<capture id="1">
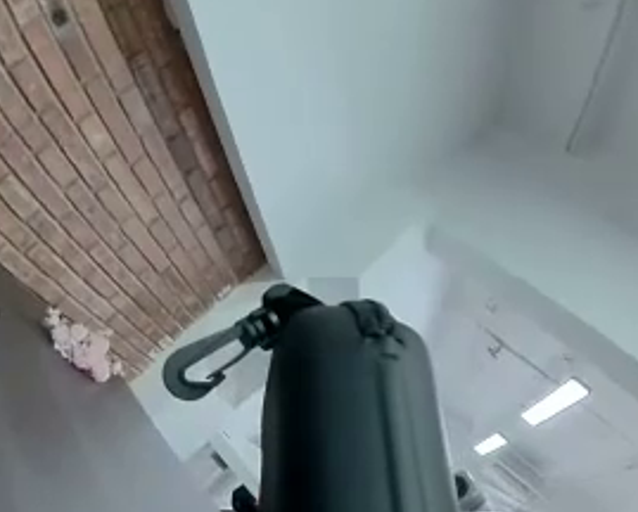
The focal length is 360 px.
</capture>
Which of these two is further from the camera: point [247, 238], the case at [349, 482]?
Point [247, 238]

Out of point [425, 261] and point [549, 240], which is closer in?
Point [549, 240]

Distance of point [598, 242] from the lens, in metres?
Around 1.45 metres

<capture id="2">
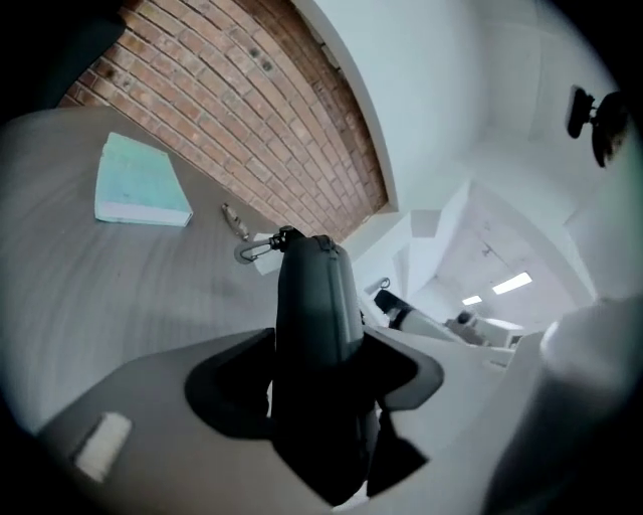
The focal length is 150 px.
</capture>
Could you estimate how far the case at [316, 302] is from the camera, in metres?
Around 0.09 metres

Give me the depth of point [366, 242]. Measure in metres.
Around 1.05 metres

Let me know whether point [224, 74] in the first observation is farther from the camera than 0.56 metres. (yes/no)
Yes

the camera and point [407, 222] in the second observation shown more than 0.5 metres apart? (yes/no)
Yes

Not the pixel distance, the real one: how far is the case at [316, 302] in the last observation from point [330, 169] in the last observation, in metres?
Around 0.76 metres

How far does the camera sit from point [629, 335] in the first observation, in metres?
Around 1.16 metres

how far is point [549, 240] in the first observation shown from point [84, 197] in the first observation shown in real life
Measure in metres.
Around 1.78 metres

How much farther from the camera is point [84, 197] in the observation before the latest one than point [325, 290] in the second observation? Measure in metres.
0.77 metres

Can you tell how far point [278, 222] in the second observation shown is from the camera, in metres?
Around 0.78 metres

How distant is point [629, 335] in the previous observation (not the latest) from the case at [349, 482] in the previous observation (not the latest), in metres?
Around 1.70 metres

